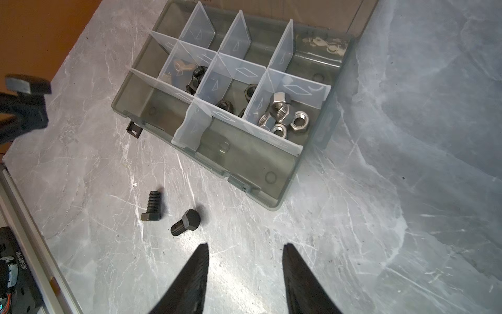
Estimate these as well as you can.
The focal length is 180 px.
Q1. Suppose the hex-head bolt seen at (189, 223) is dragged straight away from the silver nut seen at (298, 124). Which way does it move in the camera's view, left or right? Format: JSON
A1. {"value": "left"}

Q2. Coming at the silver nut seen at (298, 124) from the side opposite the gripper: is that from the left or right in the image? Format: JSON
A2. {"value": "right"}

